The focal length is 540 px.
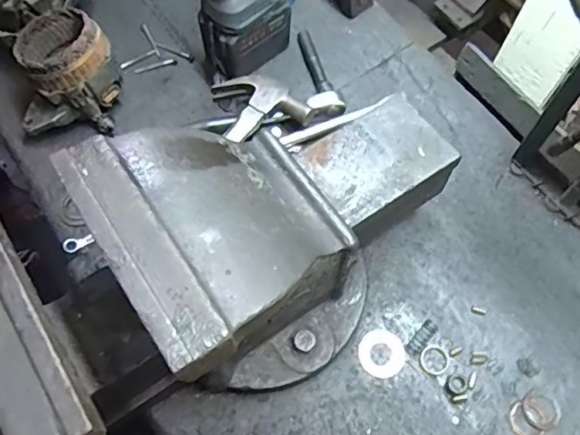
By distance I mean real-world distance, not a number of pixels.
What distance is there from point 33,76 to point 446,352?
2.004 feet

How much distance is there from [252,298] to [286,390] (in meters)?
0.25

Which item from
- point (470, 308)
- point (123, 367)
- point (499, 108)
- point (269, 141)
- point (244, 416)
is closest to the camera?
point (123, 367)

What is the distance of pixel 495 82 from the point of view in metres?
0.74

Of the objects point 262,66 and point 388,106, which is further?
point 262,66

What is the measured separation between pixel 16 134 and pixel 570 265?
29.85 inches

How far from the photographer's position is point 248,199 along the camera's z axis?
448 millimetres

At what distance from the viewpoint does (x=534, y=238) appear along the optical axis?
2.268 feet

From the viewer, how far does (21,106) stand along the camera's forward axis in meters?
0.75

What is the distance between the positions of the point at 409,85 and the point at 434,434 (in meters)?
0.47

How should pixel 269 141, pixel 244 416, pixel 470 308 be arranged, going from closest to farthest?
pixel 269 141 → pixel 244 416 → pixel 470 308

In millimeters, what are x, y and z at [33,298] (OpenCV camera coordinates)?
(-180, 57, 380)

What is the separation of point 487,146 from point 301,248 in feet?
1.36

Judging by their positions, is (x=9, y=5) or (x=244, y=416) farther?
(x=9, y=5)

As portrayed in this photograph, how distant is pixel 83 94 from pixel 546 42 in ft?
2.20

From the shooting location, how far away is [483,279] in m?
0.67

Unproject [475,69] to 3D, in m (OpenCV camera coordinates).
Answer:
(0.259, -0.207, 0.755)

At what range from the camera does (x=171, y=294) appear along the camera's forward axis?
37.5 centimetres

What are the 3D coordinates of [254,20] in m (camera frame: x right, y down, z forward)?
(-0.046, -0.253, 0.693)

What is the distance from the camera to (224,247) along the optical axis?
40.6 cm

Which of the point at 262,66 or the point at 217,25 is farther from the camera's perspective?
the point at 262,66

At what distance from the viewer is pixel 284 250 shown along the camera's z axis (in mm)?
430

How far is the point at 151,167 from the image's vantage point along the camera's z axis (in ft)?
1.41
